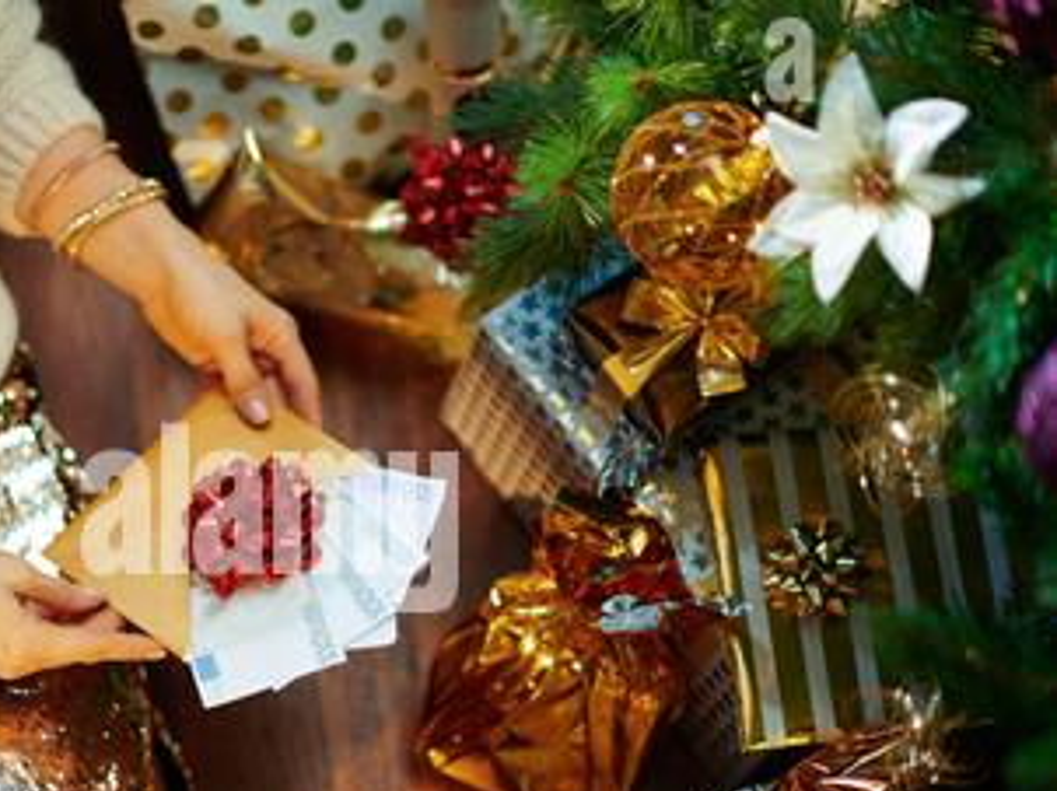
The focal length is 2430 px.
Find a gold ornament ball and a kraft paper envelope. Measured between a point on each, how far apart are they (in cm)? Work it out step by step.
Gold ornament ball: pixel (694, 194), depth: about 141.2 cm
Kraft paper envelope: pixel (166, 505), depth: about 156.6 cm
Gap in the image plane: about 36.1 cm
Depth gap = 156.6 - 141.2 = 15.4 cm
Distance = sqrt(gap in the image plane^2 + depth gap^2) = sqrt(36.1^2 + 15.4^2) = 39.2 cm
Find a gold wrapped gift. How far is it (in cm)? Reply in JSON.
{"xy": [565, 670], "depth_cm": 172.8}
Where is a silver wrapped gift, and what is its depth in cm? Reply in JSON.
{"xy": [547, 400], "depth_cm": 170.4}
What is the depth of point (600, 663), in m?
1.720
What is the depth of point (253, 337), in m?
1.601
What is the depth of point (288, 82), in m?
1.892
